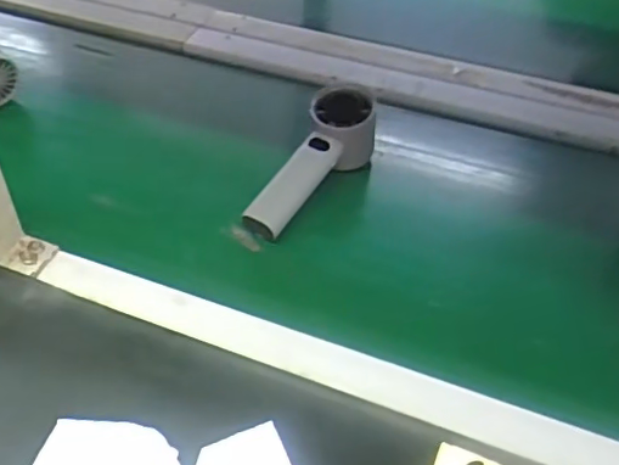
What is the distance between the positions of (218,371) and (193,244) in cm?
12.5

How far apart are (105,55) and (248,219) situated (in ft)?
1.048

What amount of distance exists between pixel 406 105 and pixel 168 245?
298 mm

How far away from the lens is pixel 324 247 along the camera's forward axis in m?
0.538

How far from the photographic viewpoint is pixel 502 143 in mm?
663

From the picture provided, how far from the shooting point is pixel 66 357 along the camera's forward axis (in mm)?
457

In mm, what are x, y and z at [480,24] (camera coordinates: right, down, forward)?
(355, -430, 1438)

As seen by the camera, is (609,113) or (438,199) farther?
(609,113)

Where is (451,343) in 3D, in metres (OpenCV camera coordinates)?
(0.101, 0.079, 0.493)

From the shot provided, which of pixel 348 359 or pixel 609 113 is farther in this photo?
pixel 609 113

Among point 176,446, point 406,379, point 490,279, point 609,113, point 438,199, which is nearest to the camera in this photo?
point 176,446

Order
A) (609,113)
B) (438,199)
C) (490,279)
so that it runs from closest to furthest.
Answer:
(490,279) < (438,199) < (609,113)

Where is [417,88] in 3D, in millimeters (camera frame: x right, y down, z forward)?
(109, -146, 700)

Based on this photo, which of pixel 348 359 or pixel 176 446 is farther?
pixel 348 359

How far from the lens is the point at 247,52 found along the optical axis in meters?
0.741

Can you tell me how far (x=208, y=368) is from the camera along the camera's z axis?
1.501ft

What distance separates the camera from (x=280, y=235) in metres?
0.539

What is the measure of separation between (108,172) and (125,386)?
0.796 feet

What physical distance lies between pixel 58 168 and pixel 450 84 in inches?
15.51

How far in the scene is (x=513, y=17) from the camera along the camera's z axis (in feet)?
4.572

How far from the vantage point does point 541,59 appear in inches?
54.72

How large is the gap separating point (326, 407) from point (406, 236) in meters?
0.171

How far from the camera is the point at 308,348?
46.9 cm
